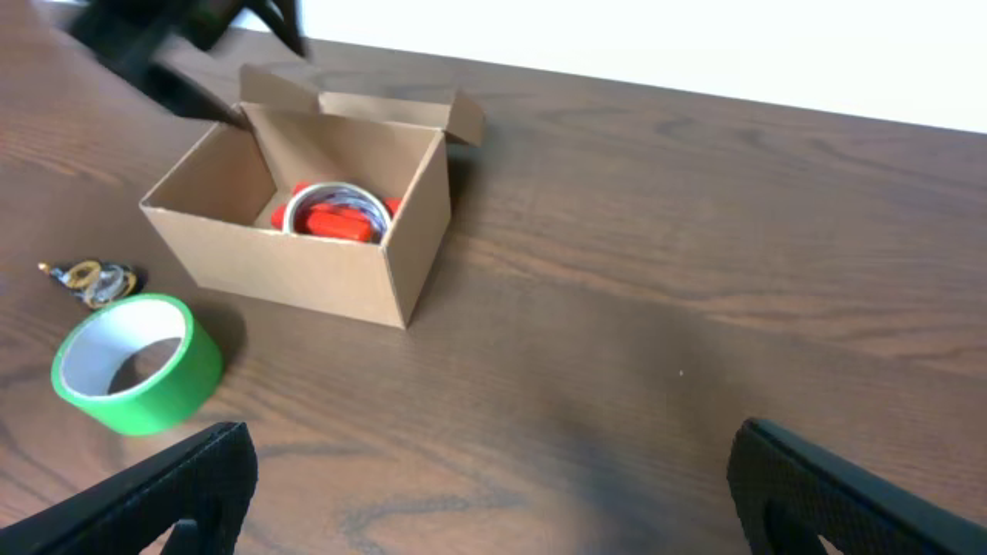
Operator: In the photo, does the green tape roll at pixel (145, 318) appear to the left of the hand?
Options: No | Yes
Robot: Yes
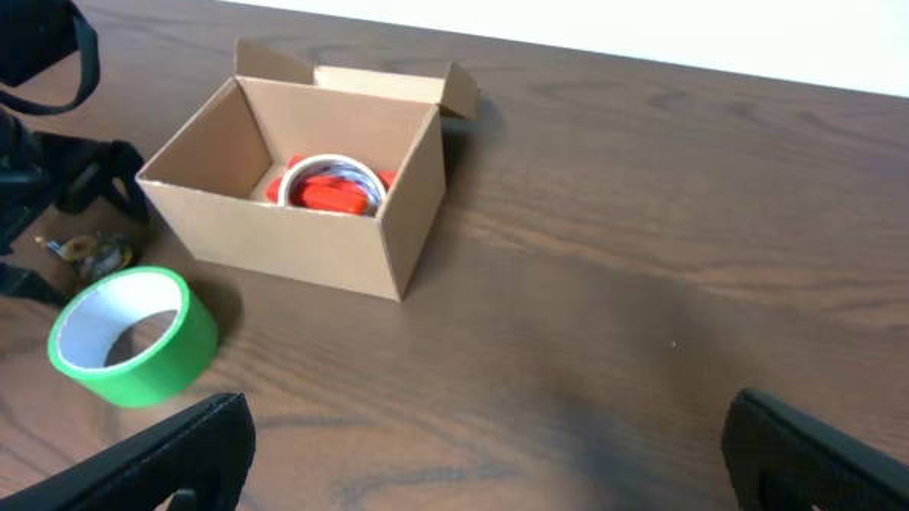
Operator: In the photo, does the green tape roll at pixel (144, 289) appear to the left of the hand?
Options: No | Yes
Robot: Yes
